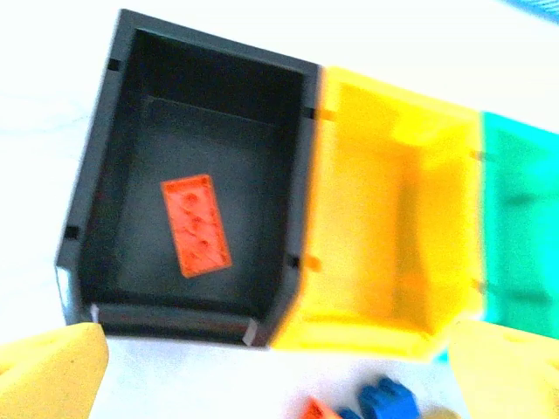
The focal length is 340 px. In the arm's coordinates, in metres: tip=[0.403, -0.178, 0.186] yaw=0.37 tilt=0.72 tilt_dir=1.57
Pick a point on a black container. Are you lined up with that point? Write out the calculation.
Black container: pixel (195, 102)
Spot straight below the gripper: (213, 308)
Gap right in the image ~ -0.015 m
Gap up in the image ~ 0.150 m
Image right, in the arm's axes = (cos(yaw), sin(yaw)) = (cos(0.37), sin(0.37)) = (0.932, 0.362)
Image up, in the arm's axes = (-sin(yaw), cos(yaw)) = (-0.362, 0.932)
Move = gap right * image right + gap up * image up = -0.015 * (0.932, 0.362) + 0.150 * (-0.362, 0.932) = (-0.068, 0.134) m
New position = tip + move = (0.403, -0.178) + (-0.068, 0.134) = (0.335, -0.044) m
Distance to move = sqrt((-0.068)**2 + 0.134**2) = 0.150 m
Lined up (within 0.02 m)? 0.150 >= 0.02, so no
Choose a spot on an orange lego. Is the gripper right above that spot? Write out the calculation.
Orange lego: pixel (195, 220)
Spot straight below the gripper: (213, 308)
Gap right in the image ~ -0.012 m
Gap up in the image ~ 0.057 m
Image right, in the arm's axes = (cos(yaw), sin(yaw)) = (cos(0.37), sin(0.37)) = (0.932, 0.362)
Image up, in the arm's axes = (-sin(yaw), cos(yaw)) = (-0.362, 0.932)
Move = gap right * image right + gap up * image up = -0.012 * (0.932, 0.362) + 0.057 * (-0.362, 0.932) = (-0.032, 0.049) m
New position = tip + move = (0.403, -0.178) + (-0.032, 0.049) = (0.371, -0.129) m
Distance to move = sqrt((-0.032)**2 + 0.049**2) = 0.059 m
Lined up (within 0.02 m)? 0.059 >= 0.02, so no
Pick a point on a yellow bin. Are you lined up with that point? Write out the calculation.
Yellow bin: pixel (390, 264)
Spot straight below the gripper: (213, 308)
Gap right in the image ~ 0.150 m
Gap up in the image ~ 0.029 m
Image right, in the arm's axes = (cos(yaw), sin(yaw)) = (cos(0.37), sin(0.37)) = (0.932, 0.362)
Image up, in the arm's axes = (-sin(yaw), cos(yaw)) = (-0.362, 0.932)
Move = gap right * image right + gap up * image up = 0.150 * (0.932, 0.362) + 0.029 * (-0.362, 0.932) = (0.129, 0.081) m
New position = tip + move = (0.403, -0.178) + (0.129, 0.081) = (0.532, -0.097) m
Distance to move = sqrt(0.129**2 + 0.081**2) = 0.152 m
Lined up (within 0.02 m)? 0.152 >= 0.02, so no
